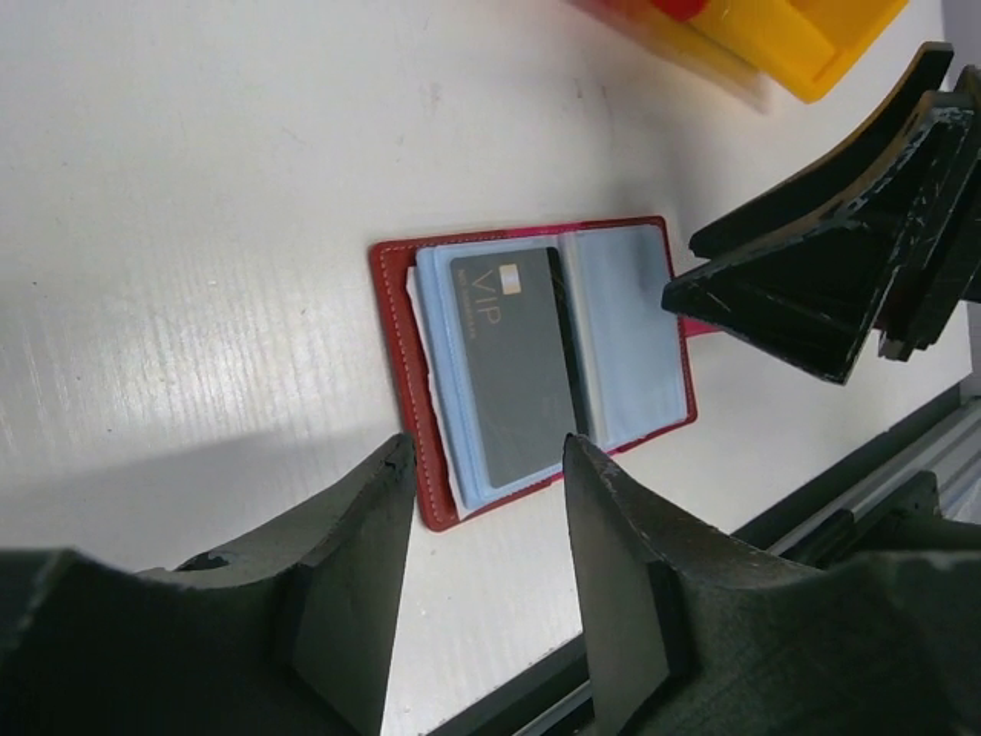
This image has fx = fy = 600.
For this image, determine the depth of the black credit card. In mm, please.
about 229 mm
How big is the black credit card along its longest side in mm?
about 84 mm
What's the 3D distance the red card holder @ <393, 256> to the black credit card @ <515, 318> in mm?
about 52 mm
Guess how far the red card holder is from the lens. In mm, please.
about 206 mm
